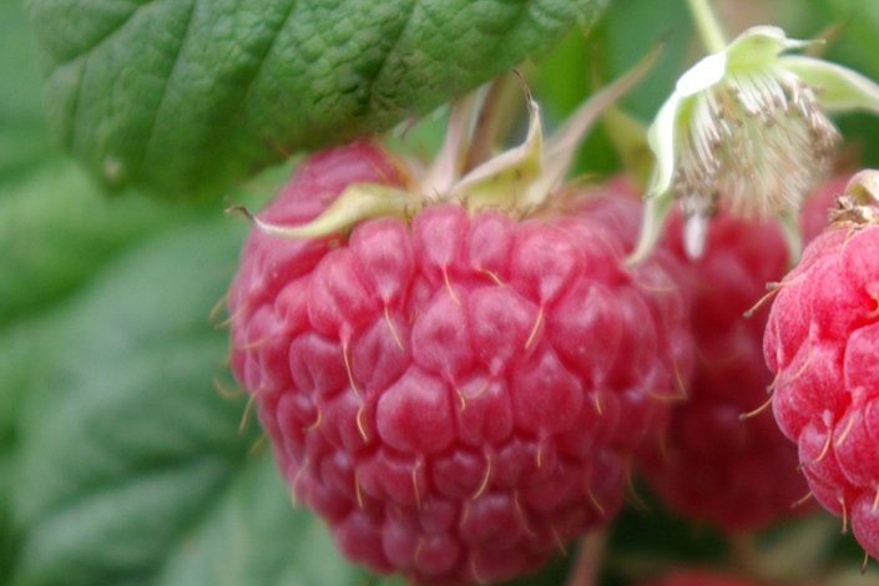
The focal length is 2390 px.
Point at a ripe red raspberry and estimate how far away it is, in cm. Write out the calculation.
Pixel: (451, 373)
Edges: (230, 307), (653, 430)
Apparent span = sqrt((653 - 230)^2 + (430 - 307)^2) = 441 px
Real span: about 2.1 cm
Depth = focal length * real span / apparent span = 2390 * 2.1 / 441 = 11.4 cm
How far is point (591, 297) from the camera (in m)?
0.11
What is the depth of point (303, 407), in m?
0.12
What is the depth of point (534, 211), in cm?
11.6
